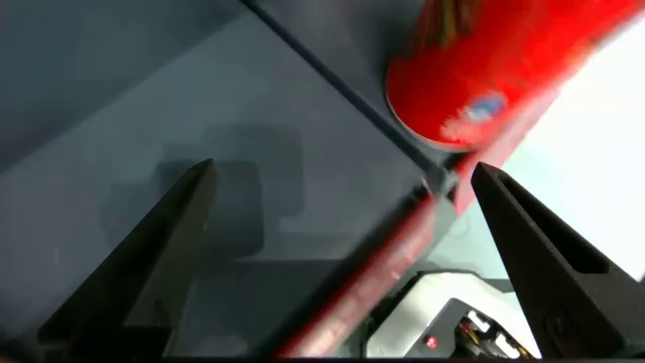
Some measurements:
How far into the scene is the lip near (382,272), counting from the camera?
16 cm.
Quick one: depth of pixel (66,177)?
15 cm.
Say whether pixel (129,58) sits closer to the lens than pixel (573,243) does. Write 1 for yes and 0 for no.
0
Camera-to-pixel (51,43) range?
17 cm.
